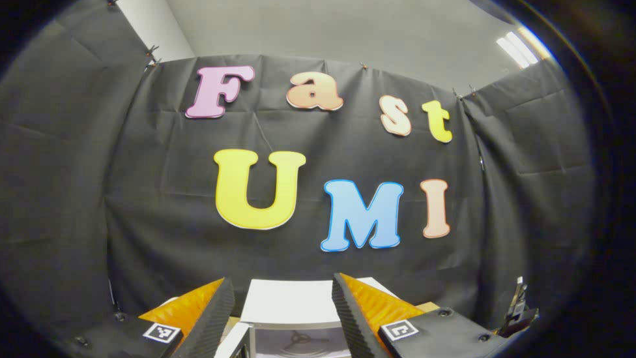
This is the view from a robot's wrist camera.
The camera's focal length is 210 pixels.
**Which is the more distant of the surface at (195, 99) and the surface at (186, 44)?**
surface at (186, 44)

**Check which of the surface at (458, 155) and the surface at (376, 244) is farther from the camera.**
surface at (458, 155)

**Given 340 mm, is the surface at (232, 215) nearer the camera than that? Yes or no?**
no

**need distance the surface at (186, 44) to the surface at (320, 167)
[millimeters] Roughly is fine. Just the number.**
2584

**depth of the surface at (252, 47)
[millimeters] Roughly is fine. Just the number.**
1994

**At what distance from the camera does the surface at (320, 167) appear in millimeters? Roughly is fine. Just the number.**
835

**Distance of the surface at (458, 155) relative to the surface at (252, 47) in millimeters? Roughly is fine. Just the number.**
2489

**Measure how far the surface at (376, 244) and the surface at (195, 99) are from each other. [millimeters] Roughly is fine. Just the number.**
1086

